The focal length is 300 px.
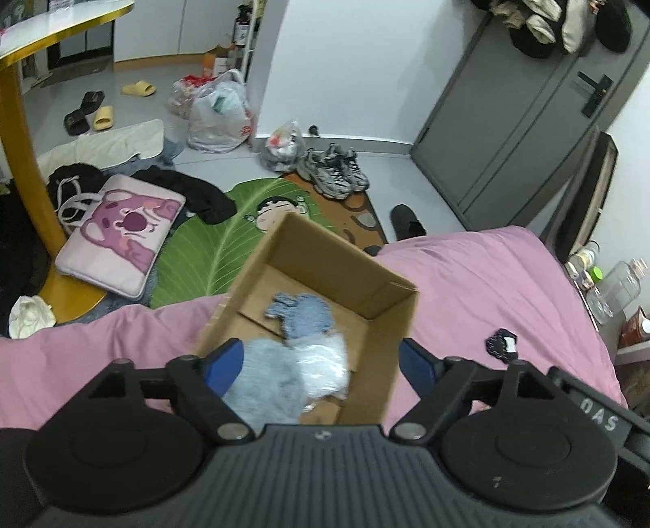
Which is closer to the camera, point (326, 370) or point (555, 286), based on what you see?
point (326, 370)

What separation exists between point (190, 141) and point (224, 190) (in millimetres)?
308

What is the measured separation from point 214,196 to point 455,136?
1.171 m

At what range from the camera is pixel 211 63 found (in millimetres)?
1193

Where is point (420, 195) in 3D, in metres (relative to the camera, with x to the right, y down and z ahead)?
(0.478, -0.377, 1.399)

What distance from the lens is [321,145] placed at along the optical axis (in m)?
1.254

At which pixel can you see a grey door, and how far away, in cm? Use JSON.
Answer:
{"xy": [528, 122], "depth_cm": 93.9}

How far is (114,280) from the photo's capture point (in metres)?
0.639

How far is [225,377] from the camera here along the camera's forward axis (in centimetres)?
11.5

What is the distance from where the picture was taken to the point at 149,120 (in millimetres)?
1115

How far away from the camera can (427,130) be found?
145.7 cm

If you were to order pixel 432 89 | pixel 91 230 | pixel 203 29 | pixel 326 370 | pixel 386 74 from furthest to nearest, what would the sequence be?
pixel 203 29 > pixel 432 89 > pixel 386 74 > pixel 91 230 > pixel 326 370

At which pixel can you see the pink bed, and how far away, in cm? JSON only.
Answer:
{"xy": [488, 284], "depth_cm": 45.3}

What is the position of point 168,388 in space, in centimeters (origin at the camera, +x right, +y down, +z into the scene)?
(-4.9, 3.7, 8.3)

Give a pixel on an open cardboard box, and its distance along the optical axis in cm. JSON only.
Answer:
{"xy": [390, 301], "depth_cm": 31.5}

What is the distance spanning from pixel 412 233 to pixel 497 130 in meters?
0.669

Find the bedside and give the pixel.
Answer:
[612,330]

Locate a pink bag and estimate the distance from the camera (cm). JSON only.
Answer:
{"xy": [122, 236], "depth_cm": 69.6}

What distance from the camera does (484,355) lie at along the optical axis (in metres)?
0.378

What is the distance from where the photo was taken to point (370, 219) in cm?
117.2

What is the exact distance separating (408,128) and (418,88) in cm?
25.5

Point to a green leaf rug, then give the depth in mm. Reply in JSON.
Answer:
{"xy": [211, 244], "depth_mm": 884}

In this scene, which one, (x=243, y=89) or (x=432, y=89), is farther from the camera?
(x=432, y=89)
